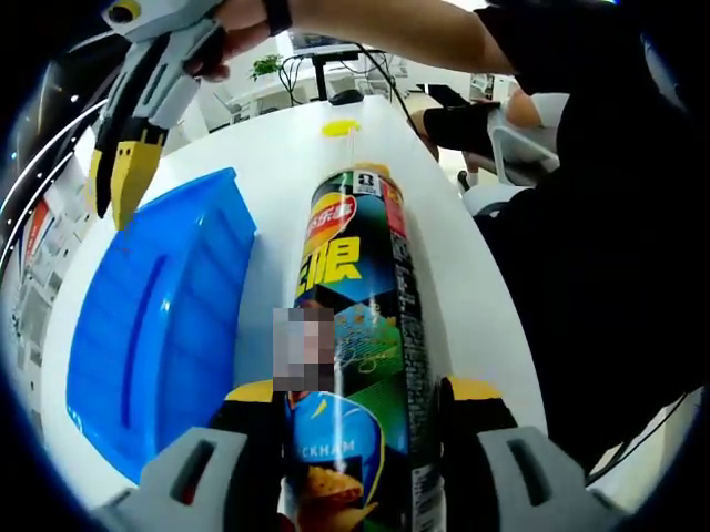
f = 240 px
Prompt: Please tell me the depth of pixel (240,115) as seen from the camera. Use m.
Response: about 1.819 m

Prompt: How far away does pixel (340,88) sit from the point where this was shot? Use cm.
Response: about 163.8 cm

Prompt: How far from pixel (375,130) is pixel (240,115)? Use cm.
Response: about 239.7 cm

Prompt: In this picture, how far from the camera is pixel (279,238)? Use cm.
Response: about 20.9 cm

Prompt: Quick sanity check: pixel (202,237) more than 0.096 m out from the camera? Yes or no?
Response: yes

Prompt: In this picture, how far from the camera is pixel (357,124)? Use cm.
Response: about 38.4 cm

